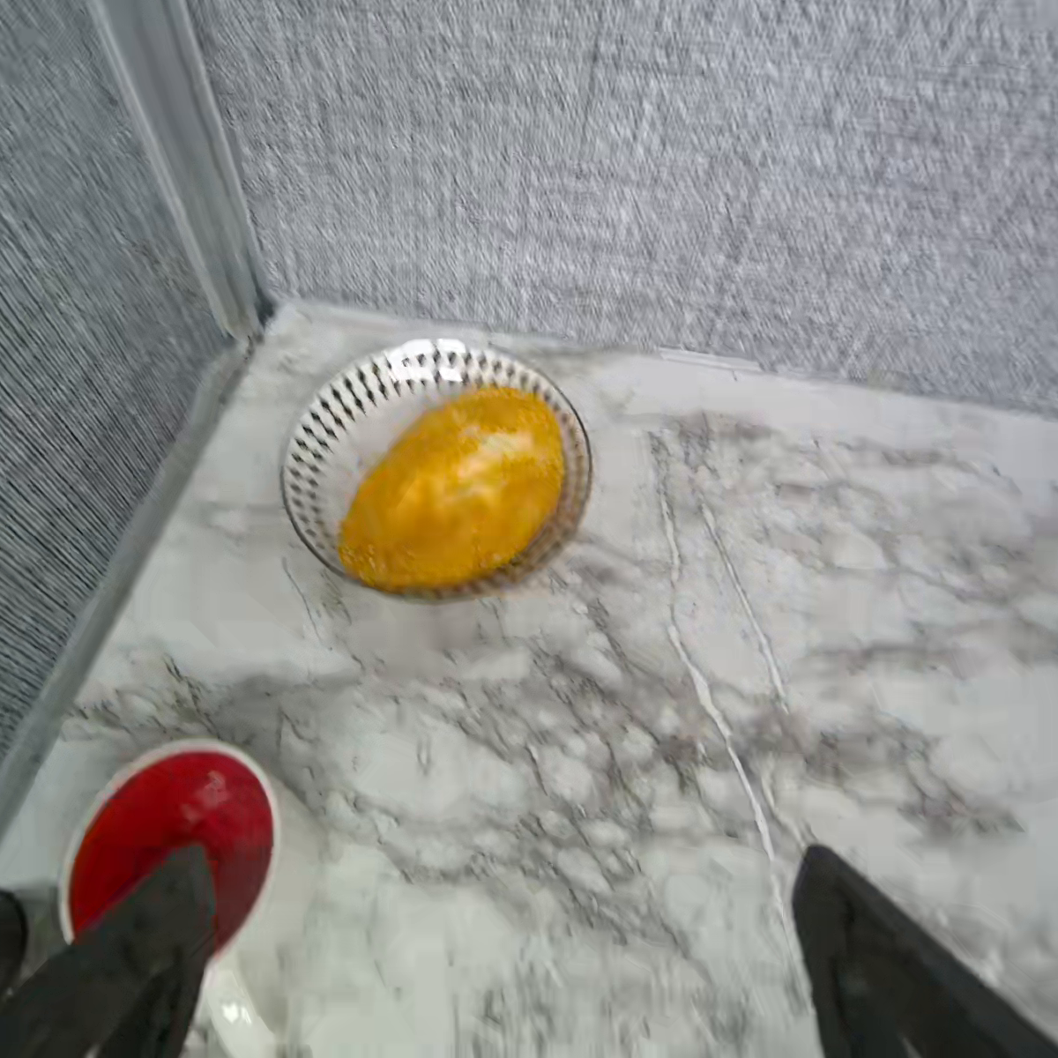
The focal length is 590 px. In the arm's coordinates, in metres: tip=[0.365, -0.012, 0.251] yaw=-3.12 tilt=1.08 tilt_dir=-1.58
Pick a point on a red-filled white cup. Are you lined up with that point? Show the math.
Red-filled white cup: at (175, 816)
Going straight down, the gripper lands at: (466, 947)
Offset right in the picture ≈ -0.128 m
Offset up in the picture ≈ 0.043 m
Picture right, in the arm's axes = (cos(yaw), sin(yaw)) = (cos(-3.12), sin(-3.12)) = (-1.000, -0.022)
Picture up, in the arm's axes = (-sin(yaw), cos(yaw)) = (0.022, -1.000)
Move = offset right × picture right + offset up × picture up = -0.128 × (-1.000, -0.022) + 0.043 × (0.022, -1.000) = (0.129, -0.040) m
Goal = tip + move = (0.365, -0.012) + (0.129, -0.040) = (0.494, -0.052) m
Length of the move = √(0.129² + (-0.040)²) = 0.135 m
Lined up (within 0.02 m)? 0.135 ≥ 0.02, so no
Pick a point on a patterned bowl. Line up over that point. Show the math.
Patterned bowl: at (358, 404)
Going straight down, the gripper lands at: (466, 947)
Offset right in the picture ≈ -0.085 m
Offset up in the picture ≈ 0.313 m
Picture right, in the arm's axes = (cos(yaw), sin(yaw)) = (cos(-3.12), sin(-3.12)) = (-1.000, -0.022)
Picture up, in the arm's axes = (-sin(yaw), cos(yaw)) = (0.022, -1.000)
Move = offset right × picture right + offset up × picture up = -0.085 × (-1.000, -0.022) + 0.313 × (0.022, -1.000) = (0.092, -0.311) m
Goal = tip + move = (0.365, -0.012) + (0.092, -0.311) = (0.457, -0.323) m
Length of the move = √(0.092² + (-0.311)²) = 0.324 m
Lined up before the move (within 0.02 m)? 0.324 ≥ 0.02, so no
